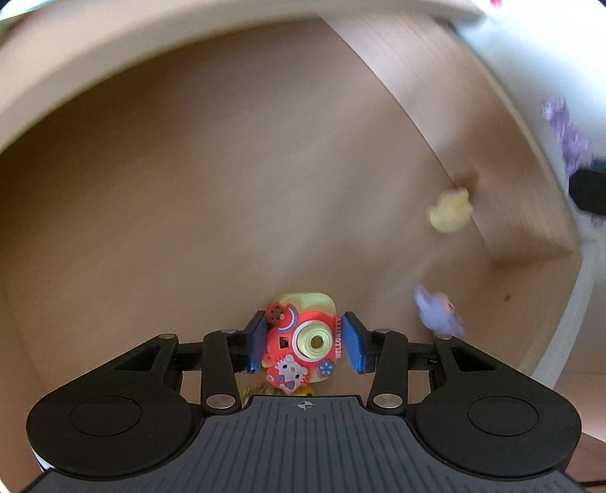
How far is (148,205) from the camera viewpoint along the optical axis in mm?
158

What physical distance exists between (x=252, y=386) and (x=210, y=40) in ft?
0.896

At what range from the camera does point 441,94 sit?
0.608 feet

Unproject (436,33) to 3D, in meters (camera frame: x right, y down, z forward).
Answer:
(0.100, -0.165, 0.147)

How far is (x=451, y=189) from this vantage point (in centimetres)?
22.7

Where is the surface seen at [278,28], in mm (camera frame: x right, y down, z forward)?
(-24, -212, 205)

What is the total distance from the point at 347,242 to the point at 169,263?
11.7 centimetres

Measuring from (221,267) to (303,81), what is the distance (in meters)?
0.161

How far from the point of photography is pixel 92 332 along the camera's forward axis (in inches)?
5.37

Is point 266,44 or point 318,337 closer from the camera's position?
point 318,337

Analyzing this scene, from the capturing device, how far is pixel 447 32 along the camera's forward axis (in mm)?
141

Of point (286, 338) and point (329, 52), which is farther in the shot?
point (329, 52)

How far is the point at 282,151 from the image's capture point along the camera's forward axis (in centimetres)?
18.8

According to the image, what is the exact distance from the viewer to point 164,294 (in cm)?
15.5

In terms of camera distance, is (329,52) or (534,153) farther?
(329,52)

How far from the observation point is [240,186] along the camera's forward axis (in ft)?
0.581

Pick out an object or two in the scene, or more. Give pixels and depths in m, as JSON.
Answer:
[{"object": "open drawer", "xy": [227, 170], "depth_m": 0.176}]

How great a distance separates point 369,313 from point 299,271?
0.058 meters
